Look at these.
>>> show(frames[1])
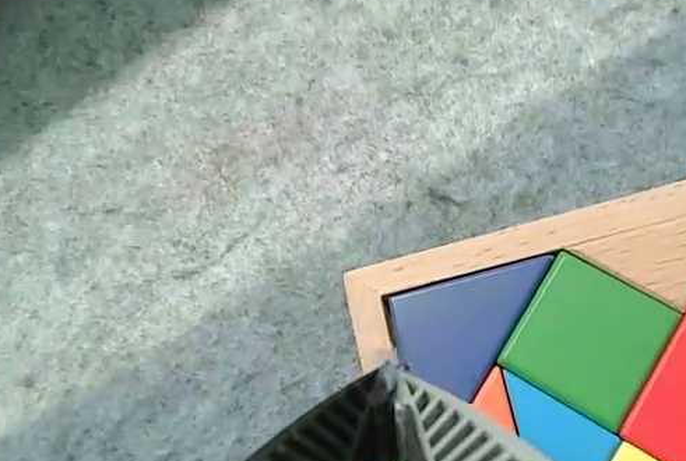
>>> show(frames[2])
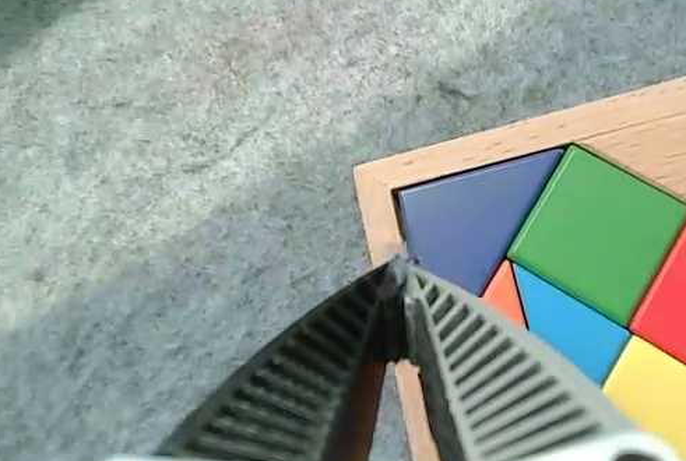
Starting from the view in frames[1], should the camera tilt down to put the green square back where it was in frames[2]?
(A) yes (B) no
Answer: (A)
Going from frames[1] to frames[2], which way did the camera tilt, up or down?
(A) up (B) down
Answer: (B)
